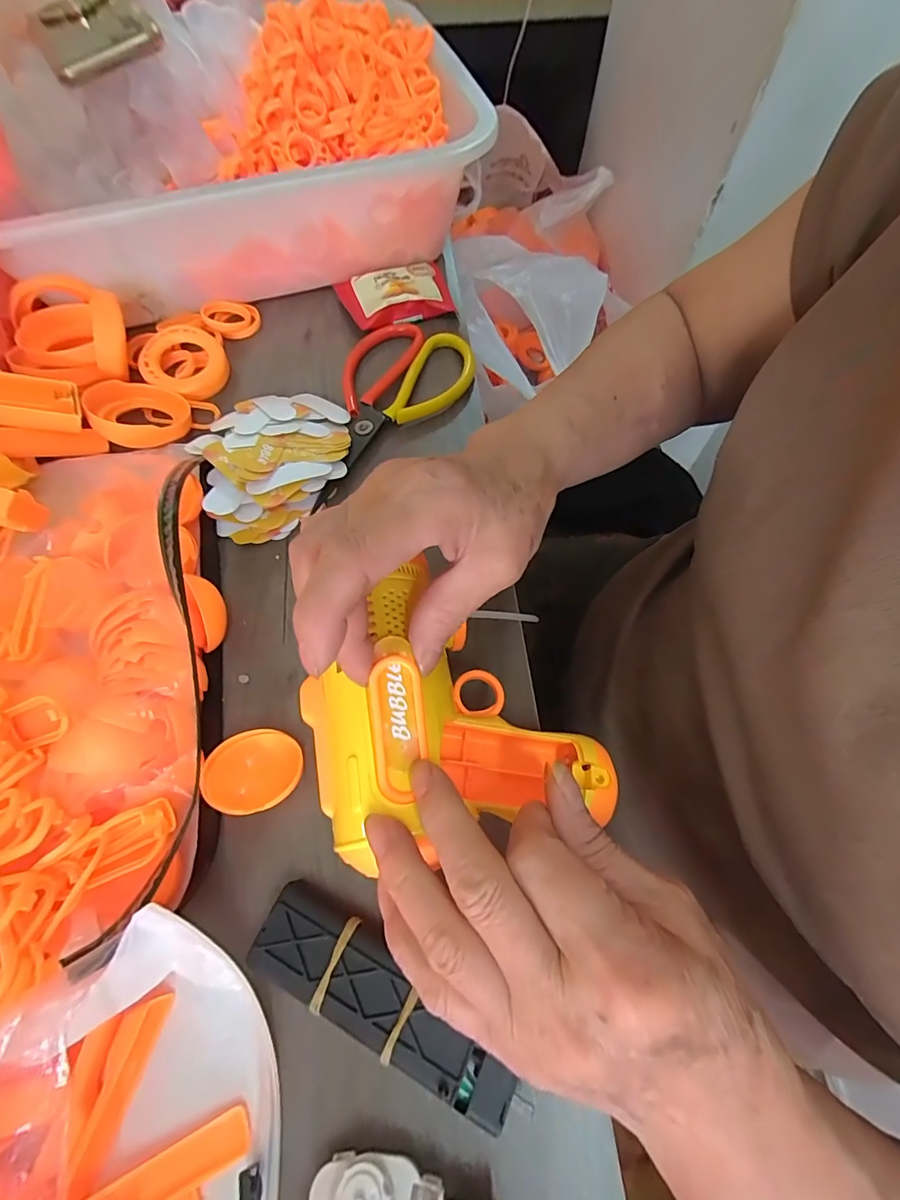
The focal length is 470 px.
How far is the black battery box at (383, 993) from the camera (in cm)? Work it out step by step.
Endpoints: (267, 916), (515, 1089)
Real size ~ 12.0 cm
Apparent size = sqrt((515 - 267)**2 + (1089 - 916)**2) = 302 px
Distance from the camera = focal length * real size / apparent size = 470 * 12.0 / 302 = 18.7 cm
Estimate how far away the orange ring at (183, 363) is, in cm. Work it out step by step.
Endpoints: (136, 364), (229, 364)
Real size ~ 6.7 cm
Apparent size = 229 - 136 = 93 px
Distance from the camera = focal length * real size / apparent size = 470 * 6.7 / 93 = 33.9 cm
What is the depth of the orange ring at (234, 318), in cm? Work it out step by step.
Endpoints: (200, 314), (261, 321)
Real size ~ 4.9 cm
Apparent size = sqrt((261 - 200)**2 + (321 - 314)**2) = 61 px
Distance from the camera = focal length * real size / apparent size = 470 * 4.9 / 61 = 37.8 cm
